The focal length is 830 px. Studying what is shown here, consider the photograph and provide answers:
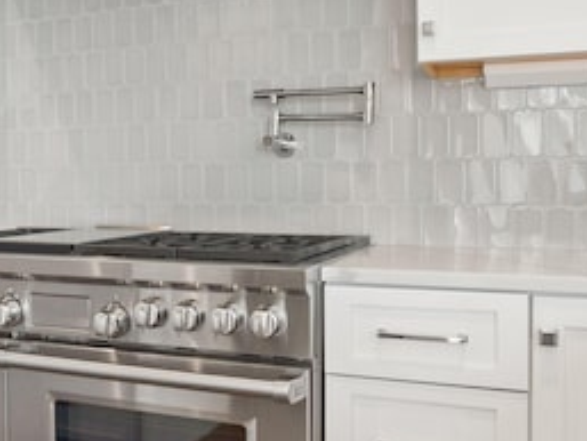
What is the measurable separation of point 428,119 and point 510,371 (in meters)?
0.93

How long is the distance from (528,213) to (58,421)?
1374mm

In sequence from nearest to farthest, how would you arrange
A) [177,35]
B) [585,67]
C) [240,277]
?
[240,277] → [585,67] → [177,35]

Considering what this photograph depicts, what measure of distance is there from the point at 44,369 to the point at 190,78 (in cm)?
114

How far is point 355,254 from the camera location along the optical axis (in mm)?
2173

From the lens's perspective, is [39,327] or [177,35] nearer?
[39,327]

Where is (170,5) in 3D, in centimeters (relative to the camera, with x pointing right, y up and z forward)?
(-41, 71, 272)

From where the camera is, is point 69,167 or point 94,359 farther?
point 69,167

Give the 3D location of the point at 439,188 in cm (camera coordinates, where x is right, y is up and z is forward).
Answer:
(40, 9, 246)

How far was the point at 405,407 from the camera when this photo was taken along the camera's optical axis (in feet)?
5.96

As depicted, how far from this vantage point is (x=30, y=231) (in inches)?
103

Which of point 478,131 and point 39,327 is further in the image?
point 478,131

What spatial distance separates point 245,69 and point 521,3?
898 mm

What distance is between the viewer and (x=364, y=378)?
6.03 ft

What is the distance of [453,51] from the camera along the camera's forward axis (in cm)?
211

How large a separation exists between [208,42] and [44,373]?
123cm

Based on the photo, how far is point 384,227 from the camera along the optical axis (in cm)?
251

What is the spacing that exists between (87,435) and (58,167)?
1.23 metres

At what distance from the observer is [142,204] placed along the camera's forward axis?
277 centimetres

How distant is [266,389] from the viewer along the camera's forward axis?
1764mm

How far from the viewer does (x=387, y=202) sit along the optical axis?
2510mm

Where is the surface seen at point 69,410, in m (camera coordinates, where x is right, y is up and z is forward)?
(-0.55, -0.47, 1.98)

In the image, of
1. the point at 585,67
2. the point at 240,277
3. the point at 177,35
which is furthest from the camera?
the point at 177,35
